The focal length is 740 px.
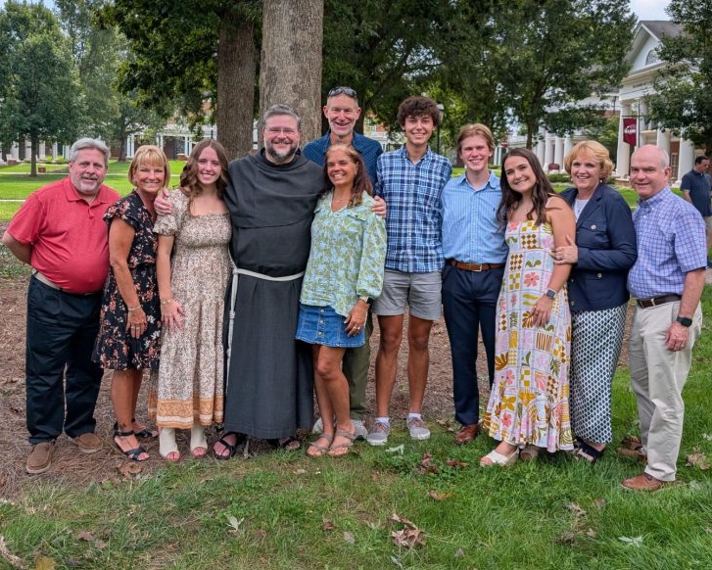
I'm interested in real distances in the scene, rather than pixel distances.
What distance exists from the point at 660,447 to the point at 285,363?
7.77 ft

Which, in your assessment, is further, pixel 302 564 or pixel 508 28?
pixel 508 28

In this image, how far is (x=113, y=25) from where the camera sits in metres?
17.3

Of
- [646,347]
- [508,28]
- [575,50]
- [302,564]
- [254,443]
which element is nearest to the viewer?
[302,564]

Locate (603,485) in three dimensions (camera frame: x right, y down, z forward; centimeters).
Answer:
(148, 120, 440)

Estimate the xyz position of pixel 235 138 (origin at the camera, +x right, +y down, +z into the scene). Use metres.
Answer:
(-2.18, -2.65, 13.36)

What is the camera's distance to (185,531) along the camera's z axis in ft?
12.6

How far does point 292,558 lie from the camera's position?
12.0 ft

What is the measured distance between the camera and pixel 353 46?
1731cm

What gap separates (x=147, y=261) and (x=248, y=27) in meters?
9.70

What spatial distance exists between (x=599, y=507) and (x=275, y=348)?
85.8 inches

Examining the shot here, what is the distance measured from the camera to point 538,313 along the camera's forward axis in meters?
4.56

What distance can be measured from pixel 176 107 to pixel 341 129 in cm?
2336

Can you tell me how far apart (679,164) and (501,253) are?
5285 centimetres

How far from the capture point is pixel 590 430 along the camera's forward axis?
15.6ft

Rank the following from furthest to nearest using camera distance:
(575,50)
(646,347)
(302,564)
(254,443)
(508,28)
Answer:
(575,50)
(508,28)
(254,443)
(646,347)
(302,564)

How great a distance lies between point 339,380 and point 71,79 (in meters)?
53.8

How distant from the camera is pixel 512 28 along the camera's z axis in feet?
70.6

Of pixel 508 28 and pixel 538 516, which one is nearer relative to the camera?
pixel 538 516

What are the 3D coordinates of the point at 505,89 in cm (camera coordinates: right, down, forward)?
(609, -795, 2996)

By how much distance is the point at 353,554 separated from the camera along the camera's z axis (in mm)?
3682

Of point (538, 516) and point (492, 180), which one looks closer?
point (538, 516)

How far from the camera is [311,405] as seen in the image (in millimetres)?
5016
